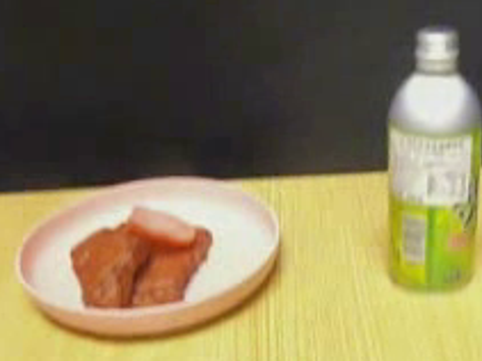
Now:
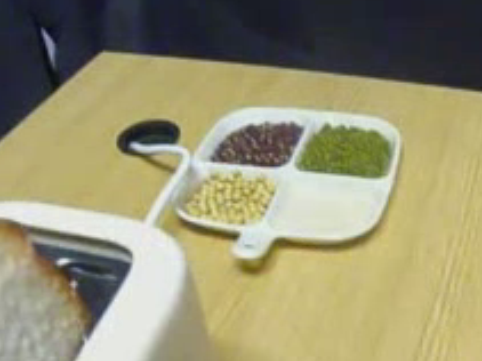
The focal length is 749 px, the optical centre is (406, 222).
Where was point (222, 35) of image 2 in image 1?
out of view
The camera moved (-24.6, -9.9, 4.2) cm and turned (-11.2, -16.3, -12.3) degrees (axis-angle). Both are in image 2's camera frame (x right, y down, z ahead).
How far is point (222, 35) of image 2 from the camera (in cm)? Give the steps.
Same point in image 1: out of view, so can't triangulate
Depth ~ 84.5 cm
